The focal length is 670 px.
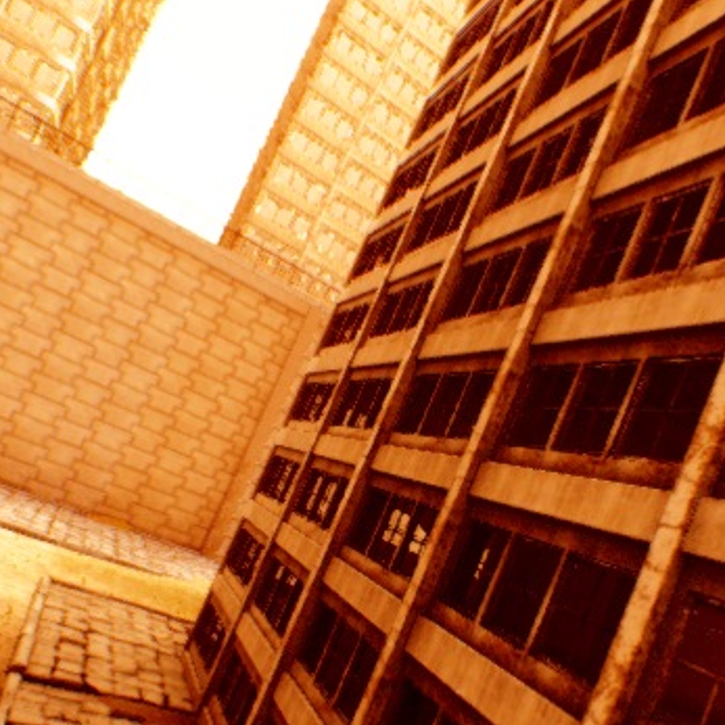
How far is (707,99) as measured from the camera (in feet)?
46.0

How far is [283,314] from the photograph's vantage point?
154ft

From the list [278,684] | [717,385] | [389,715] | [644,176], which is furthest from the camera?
[278,684]

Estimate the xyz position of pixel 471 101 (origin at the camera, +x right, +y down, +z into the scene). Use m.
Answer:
(3.66, -8.21, 23.24)

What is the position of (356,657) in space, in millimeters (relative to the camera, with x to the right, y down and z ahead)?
(-118, 6063, 12946)

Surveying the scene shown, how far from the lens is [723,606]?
6.52m

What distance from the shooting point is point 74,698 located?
704 inches

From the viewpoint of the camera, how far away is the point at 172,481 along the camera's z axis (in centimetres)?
4374

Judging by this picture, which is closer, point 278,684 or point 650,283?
point 650,283

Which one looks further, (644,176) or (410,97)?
(410,97)

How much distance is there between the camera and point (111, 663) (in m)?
21.0

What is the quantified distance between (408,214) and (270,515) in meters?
11.4

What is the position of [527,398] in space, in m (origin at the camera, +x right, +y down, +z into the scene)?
(3.05, 0.70, 12.06)

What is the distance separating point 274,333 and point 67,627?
86.9ft

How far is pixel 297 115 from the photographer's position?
57.9 metres

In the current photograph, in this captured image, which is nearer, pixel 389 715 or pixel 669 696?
pixel 389 715

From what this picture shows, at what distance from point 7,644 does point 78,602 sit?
5634 millimetres

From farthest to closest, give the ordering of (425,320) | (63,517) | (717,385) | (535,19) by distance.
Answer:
(63,517), (535,19), (425,320), (717,385)

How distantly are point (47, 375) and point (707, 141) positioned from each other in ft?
130

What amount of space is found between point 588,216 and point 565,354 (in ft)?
10.3

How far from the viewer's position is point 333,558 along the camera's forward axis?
1587 cm

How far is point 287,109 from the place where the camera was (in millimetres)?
68048

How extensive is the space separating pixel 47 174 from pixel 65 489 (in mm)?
18342
